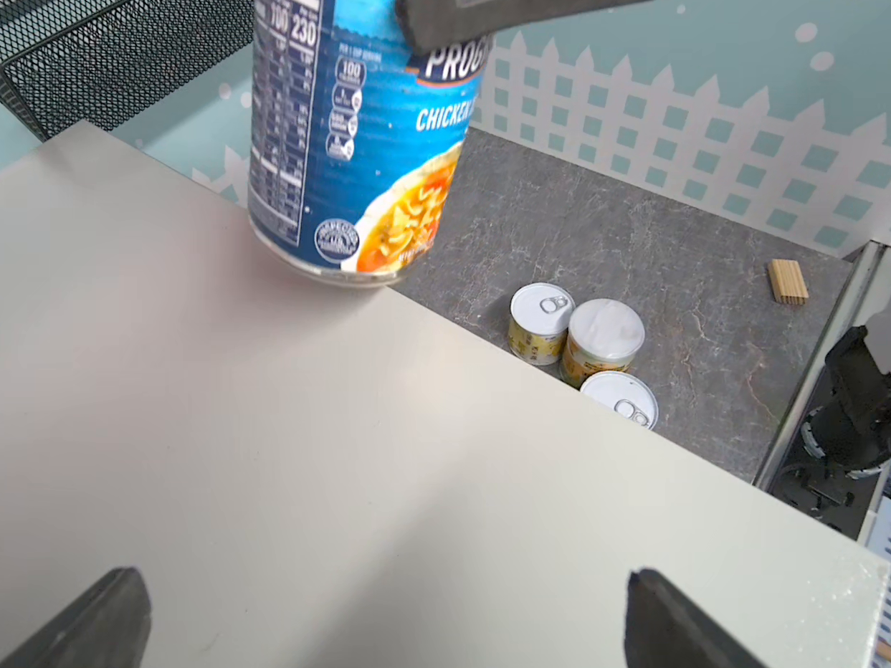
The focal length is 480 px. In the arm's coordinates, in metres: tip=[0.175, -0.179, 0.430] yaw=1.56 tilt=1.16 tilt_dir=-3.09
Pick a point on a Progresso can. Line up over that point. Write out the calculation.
Progresso can: at (359, 108)
Going straight down, the gripper lands at: (412, 657)
Offset right in the image ≈ 0.001 m
Offset up in the image ≈ 0.122 m
Image right, in the arm's axes = (cos(yaw), sin(yaw)) = (cos(1.56), sin(1.56)) = (0.011, 1.000)
Image up, in the arm's axes = (-sin(yaw), cos(yaw)) = (-1.000, 0.011)
Move = offset right × image right + offset up × image up = 0.001 × (0.011, 1.000) + 0.122 × (-1.000, 0.011) = (-0.122, 0.002) m
Goal = tip + move = (0.175, -0.179) + (-0.122, 0.002) = (0.053, -0.177) m
Distance to move = √((-0.122)² + 0.002²) = 0.122 m
Lined up to begin with (within 0.02 m)? 0.122 ≥ 0.02, so no
